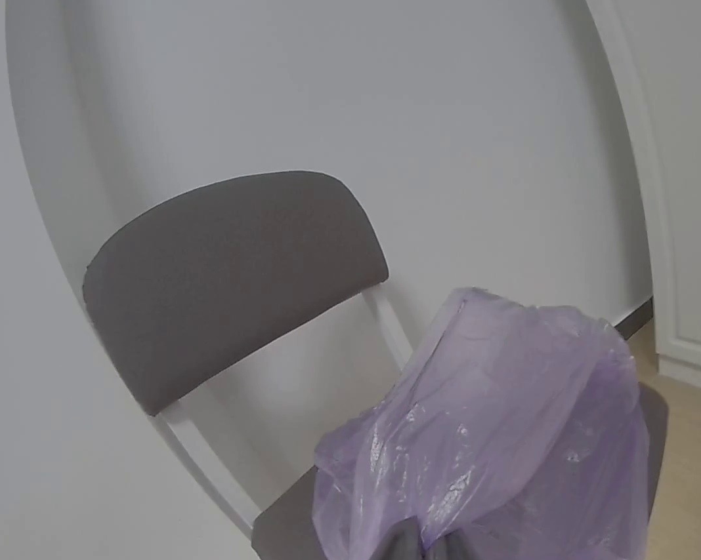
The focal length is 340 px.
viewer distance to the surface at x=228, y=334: 0.38 meters
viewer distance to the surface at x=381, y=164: 0.71 meters
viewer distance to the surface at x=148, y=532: 0.37 meters
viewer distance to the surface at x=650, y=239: 0.66 meters
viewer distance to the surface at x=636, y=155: 0.63 meters
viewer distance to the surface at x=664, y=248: 0.63 meters
